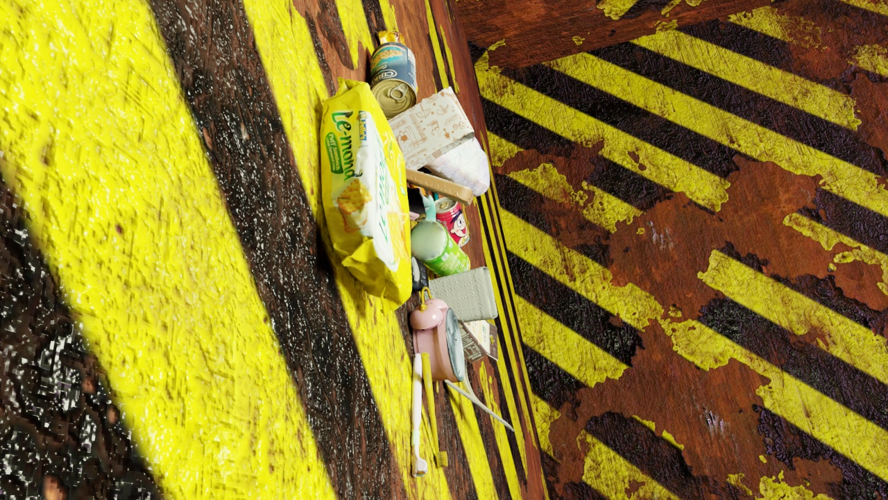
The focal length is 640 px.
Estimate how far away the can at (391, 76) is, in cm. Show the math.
Endpoints: (388, 42), (395, 116)
Actual span ≈ 12.0 cm
Span in pixels = √((395 − 388)² + (116 − 42)²) = 74 px
Depth = focal length × actual span / span in pixels = 640 × 12.0 / 74 = 103.8 cm
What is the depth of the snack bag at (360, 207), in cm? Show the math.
Endpoints: (354, 80), (375, 296)
Actual span ≈ 25.5 cm
Span in pixels = √((375 − 354)² + (296 − 80)²) = 217 px
Depth = focal length × actual span / span in pixels = 640 × 25.5 / 217 = 75.2 cm
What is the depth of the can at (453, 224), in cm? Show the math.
Endpoints: (445, 197), (460, 247)
Actual span ≈ 11.0 cm
Span in pixels = √((460 − 445)² + (247 − 197)²) = 52 px
Depth = focal length × actual span / span in pixels = 640 × 11.0 / 52 = 135.4 cm
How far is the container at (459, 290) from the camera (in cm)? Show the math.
Endpoints: (431, 295), (492, 283)
Actual span ≈ 10.7 cm
Span in pixels = √((492 − 431)² + (295 − 283)²) = 62 px
Depth = focal length × actual span / span in pixels = 640 × 10.7 / 62 = 110.5 cm
